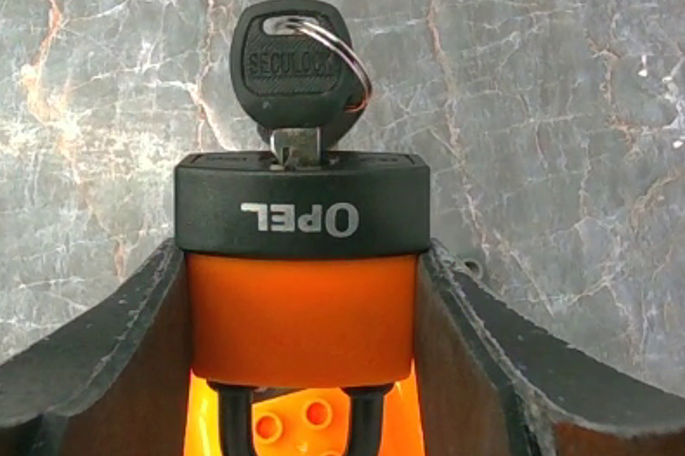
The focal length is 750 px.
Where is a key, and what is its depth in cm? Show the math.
Pixel: (299, 77)
Edge pixels: (266, 3), (328, 145)
Size in pixels = √((328 - 266)² + (145 - 3)²) = 155 px
Physical size ≈ 2.8 cm
Distance from the camera = focal length × physical size / size in pixels = 750 × 2.8 / 155 = 13.5 cm
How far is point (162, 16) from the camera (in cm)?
30.3
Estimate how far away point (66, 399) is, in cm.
7.3
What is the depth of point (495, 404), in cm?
7.7
